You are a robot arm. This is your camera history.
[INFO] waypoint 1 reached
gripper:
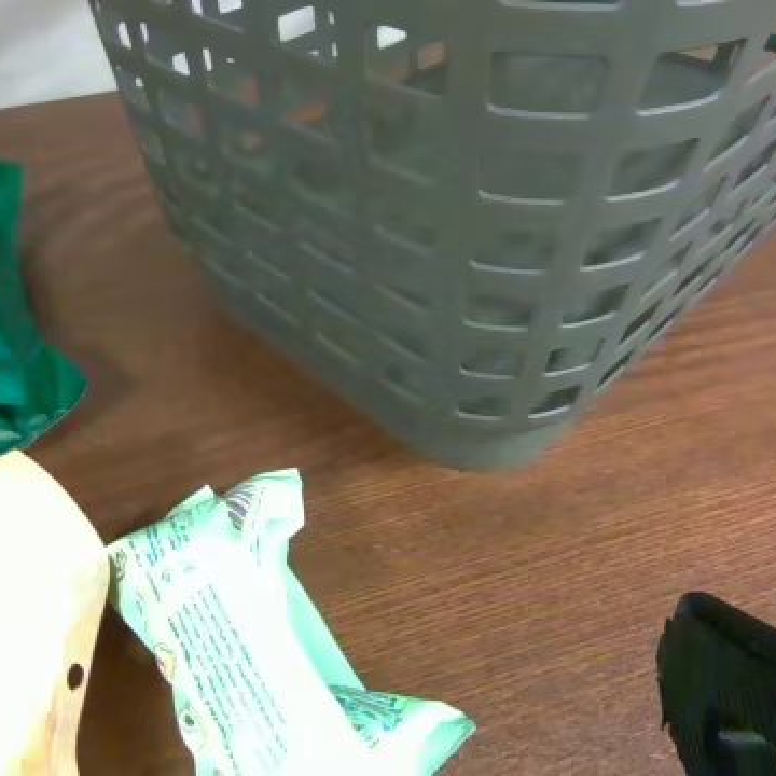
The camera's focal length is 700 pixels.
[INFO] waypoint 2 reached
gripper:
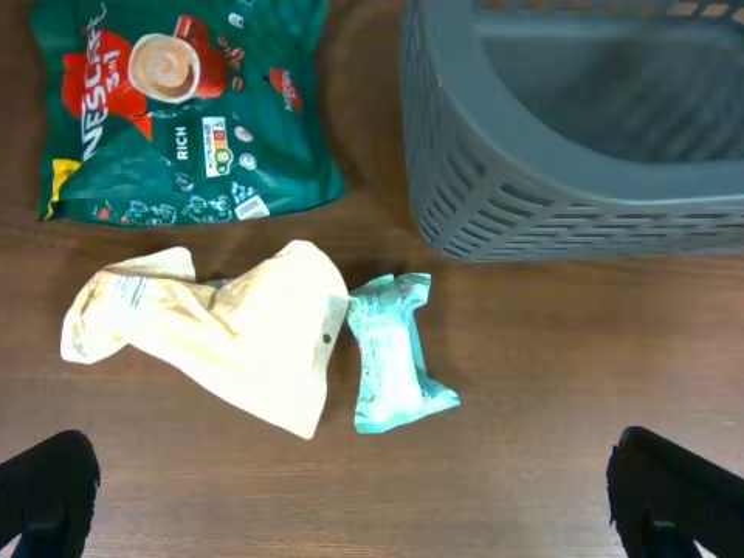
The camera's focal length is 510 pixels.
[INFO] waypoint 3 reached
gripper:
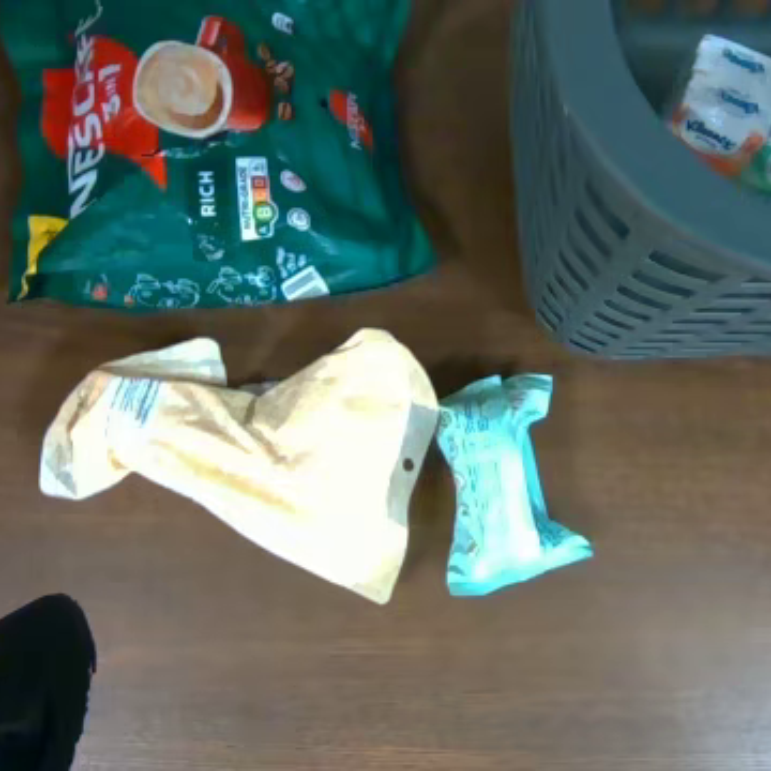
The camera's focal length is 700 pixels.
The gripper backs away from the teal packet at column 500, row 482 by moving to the left.
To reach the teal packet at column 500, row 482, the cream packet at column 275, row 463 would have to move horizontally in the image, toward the right.
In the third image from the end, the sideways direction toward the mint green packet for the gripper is left.
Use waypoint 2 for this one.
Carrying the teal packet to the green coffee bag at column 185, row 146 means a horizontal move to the left in the frame.
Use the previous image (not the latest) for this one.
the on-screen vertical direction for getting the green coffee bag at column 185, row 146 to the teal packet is down
